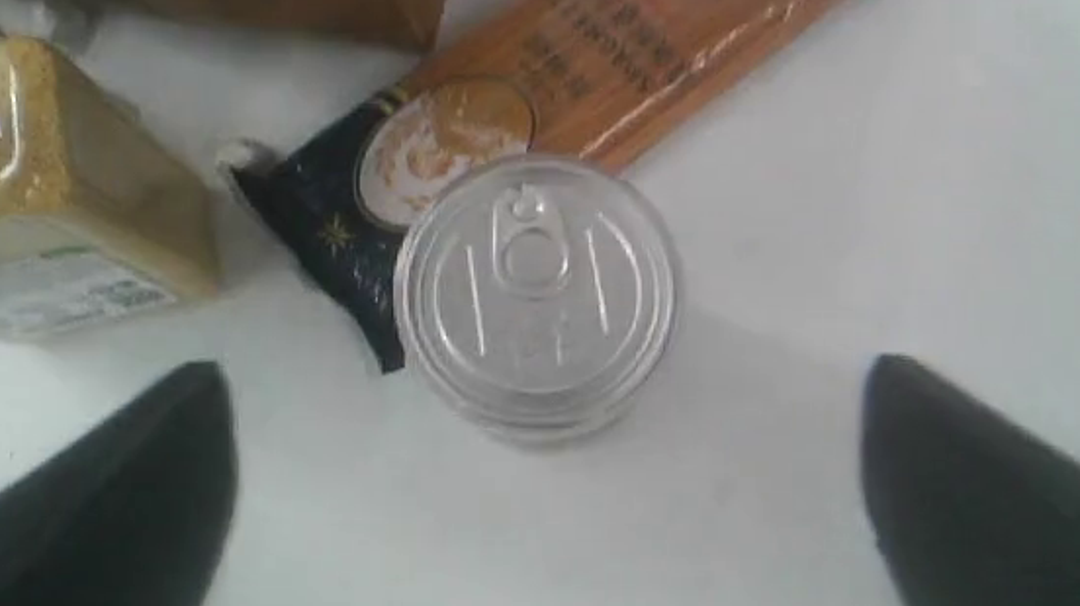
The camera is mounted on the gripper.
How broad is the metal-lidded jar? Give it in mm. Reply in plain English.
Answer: The real width of the metal-lidded jar is roughly 73 millimeters.
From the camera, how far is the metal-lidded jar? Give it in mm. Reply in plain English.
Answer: The scene depth at the metal-lidded jar is 255 millimeters.
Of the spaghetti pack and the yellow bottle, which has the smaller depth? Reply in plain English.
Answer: Checking the spaghetti pack against the yellow bottle, the one with less depth is the yellow bottle.
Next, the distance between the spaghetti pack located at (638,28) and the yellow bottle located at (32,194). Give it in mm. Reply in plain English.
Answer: Measured in 3D, the distance from the spaghetti pack to the yellow bottle is 235 millimeters.
